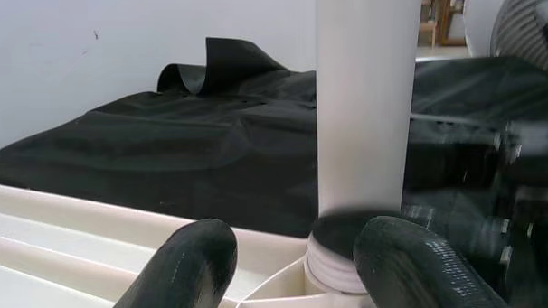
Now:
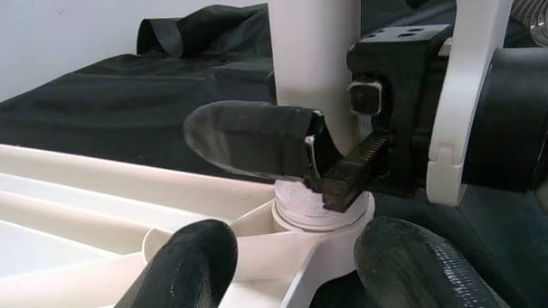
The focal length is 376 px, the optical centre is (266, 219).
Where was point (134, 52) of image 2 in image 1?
[154, 90]
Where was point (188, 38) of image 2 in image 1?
[211, 76]
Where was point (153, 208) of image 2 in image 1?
hidden
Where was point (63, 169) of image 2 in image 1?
[83, 219]
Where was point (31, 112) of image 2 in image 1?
[51, 151]
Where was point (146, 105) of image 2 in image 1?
[169, 148]
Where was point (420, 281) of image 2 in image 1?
on the gripper
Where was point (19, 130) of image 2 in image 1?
[38, 170]
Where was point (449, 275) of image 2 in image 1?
on the gripper
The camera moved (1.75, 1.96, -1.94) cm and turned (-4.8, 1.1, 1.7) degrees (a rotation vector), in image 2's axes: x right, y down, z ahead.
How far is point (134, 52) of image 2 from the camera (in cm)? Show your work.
Match in image 1: (154, 90)
Lens distortion: small
With the camera's turn undone = (154, 90) rotated by (4.8, -1.1, -1.7) degrees = (138, 56)
Disparity in x = 138 - 134 = 4 px, too small to triangulate
Depth by eye ≈ 63.3 cm
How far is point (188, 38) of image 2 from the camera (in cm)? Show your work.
Match in image 1: (211, 76)
Lens distortion: small
With the camera's turn undone = (211, 76) rotated by (4.8, -1.1, -1.7) degrees = (197, 40)
Disparity in x = 197 - 188 = 9 px, too small to triangulate
Depth by eye ≈ 57.1 cm
